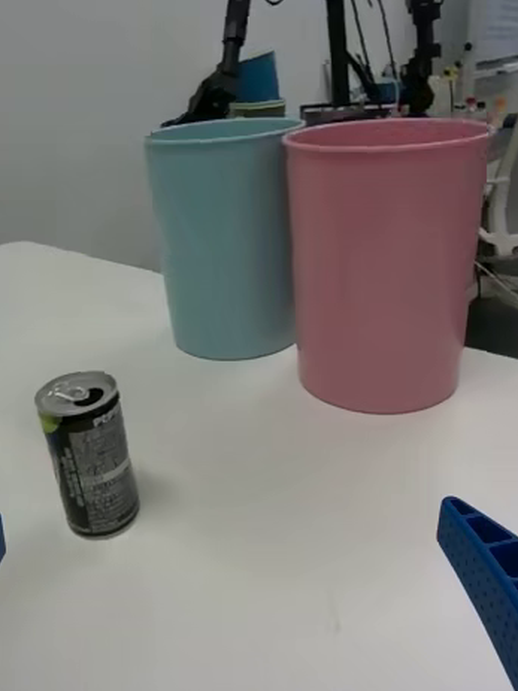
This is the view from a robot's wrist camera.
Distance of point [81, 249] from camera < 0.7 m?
nope
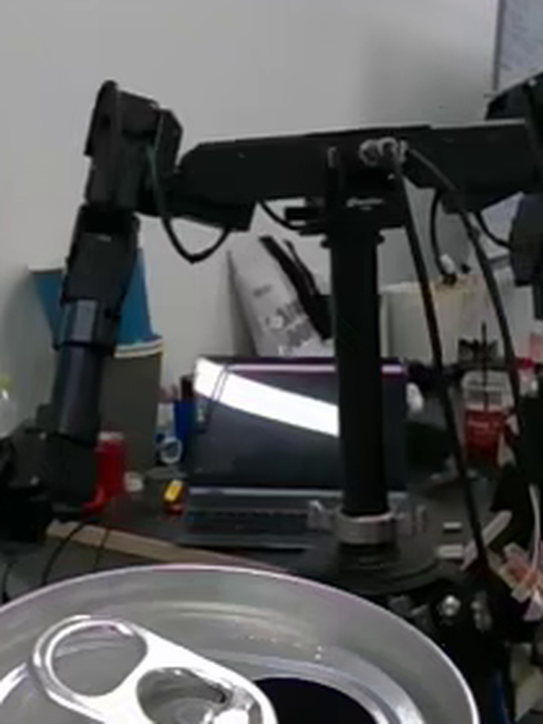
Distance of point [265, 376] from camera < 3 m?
yep
